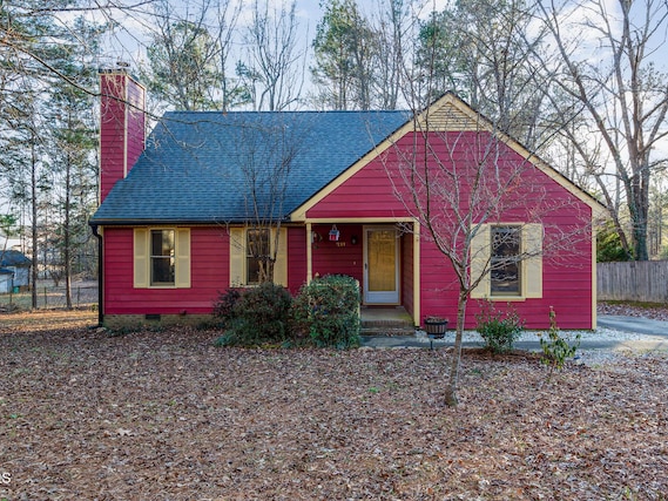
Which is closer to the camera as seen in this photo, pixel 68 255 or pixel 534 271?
pixel 534 271

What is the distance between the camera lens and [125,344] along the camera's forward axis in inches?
384

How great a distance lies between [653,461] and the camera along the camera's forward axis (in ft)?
12.3

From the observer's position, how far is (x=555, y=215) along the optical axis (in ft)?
31.9

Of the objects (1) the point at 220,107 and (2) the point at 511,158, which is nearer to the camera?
(2) the point at 511,158

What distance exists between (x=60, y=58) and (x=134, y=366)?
4601 mm

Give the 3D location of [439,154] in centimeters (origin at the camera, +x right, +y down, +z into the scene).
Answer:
(221, -201, 958)

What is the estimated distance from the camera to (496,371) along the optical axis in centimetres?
658

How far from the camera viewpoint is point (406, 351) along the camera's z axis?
26.9 feet

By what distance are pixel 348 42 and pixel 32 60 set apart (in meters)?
17.4

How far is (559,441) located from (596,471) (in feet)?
1.90

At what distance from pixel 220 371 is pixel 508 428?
4.29 m

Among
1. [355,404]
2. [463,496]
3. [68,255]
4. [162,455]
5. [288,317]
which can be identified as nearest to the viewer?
[463,496]

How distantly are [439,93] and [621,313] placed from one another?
11930 millimetres

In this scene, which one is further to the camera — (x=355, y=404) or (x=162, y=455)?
(x=355, y=404)

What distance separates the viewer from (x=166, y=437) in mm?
4468

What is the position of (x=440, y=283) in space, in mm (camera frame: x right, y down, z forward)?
(2336, 716, 10005)

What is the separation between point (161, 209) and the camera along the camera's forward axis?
38.3 ft

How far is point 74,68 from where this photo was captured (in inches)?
277

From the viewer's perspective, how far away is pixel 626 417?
477cm

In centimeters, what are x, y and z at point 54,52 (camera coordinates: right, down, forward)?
(-364, -259, 612)

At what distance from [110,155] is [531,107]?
10.5 m

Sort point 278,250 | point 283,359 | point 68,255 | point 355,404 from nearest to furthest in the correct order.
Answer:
point 355,404 < point 283,359 < point 278,250 < point 68,255
